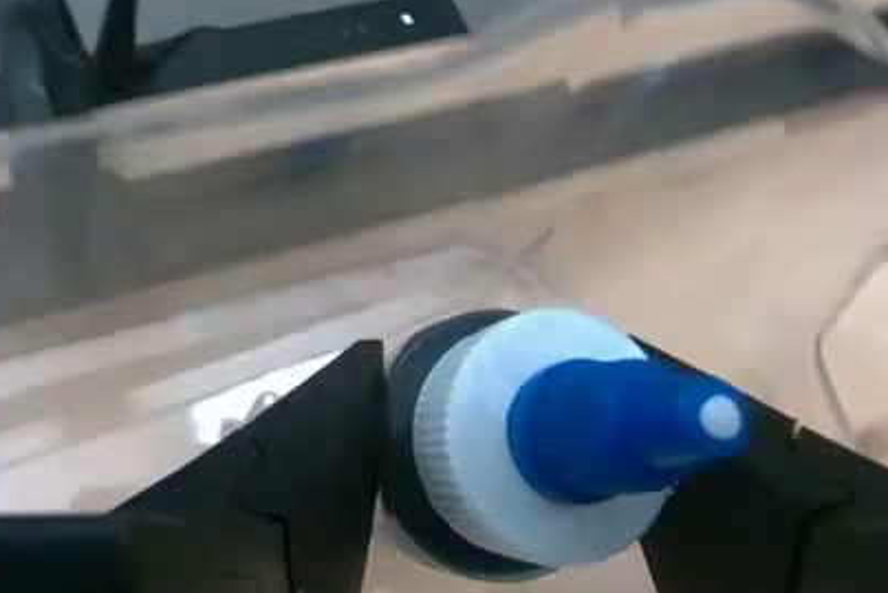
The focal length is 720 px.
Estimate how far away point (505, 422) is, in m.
0.077
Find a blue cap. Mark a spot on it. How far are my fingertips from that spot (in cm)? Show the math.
Where the fingertips would meet: pixel (502, 367), depth ~ 11.0 cm
Blue cap: pixel (615, 424), depth ~ 6.4 cm
Forward = object depth - fingertip depth = 6.4 - 11.0 = -4.6 cm
Right of the fingertips ~ 0.6 cm
Down from the fingertips ~ -0.3 cm
Total distance = sqrt(forward**2 + right**2 + down**2) = sqrt((-4.6)**2 + 0.6**2 + (-0.3)**2) = 4.6 cm
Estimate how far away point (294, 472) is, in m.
0.064
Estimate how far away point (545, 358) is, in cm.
8.1
